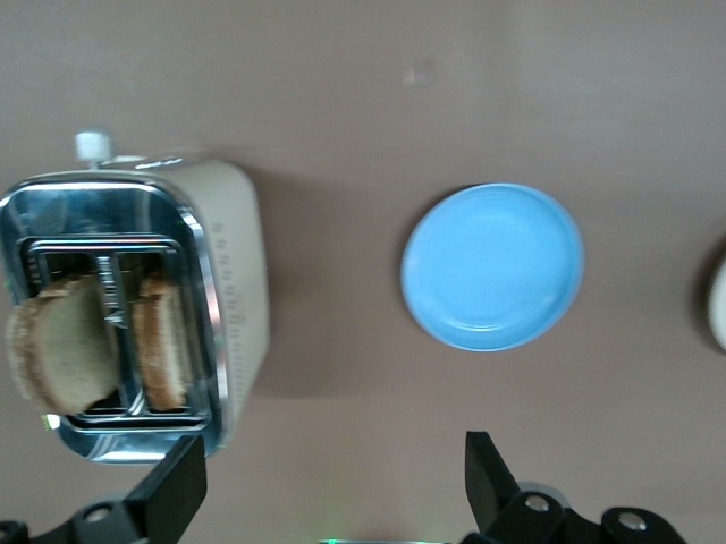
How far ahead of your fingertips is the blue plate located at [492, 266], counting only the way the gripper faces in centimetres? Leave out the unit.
34.8
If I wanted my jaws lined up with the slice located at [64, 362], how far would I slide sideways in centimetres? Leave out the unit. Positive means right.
-21.0
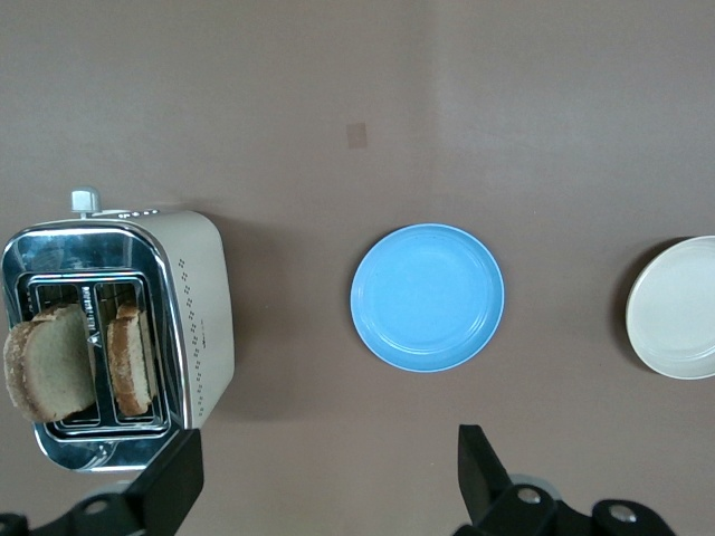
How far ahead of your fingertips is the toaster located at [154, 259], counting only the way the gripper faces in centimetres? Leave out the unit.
22.4
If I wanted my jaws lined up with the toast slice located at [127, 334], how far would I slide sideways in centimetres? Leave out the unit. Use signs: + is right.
-18.9
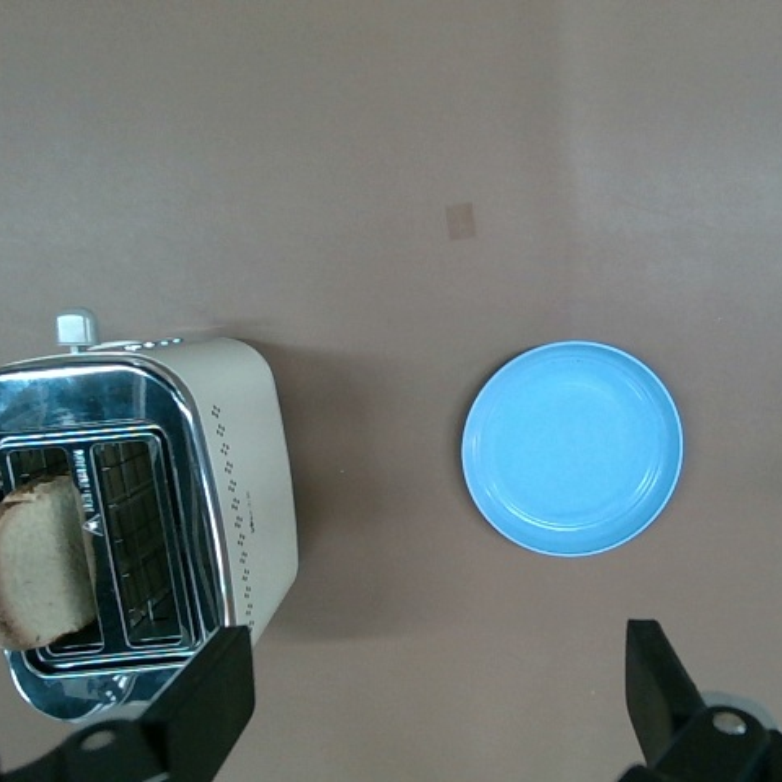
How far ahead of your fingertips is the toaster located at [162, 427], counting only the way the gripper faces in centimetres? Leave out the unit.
23.0
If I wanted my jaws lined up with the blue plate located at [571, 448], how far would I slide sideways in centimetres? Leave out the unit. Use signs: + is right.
8.9
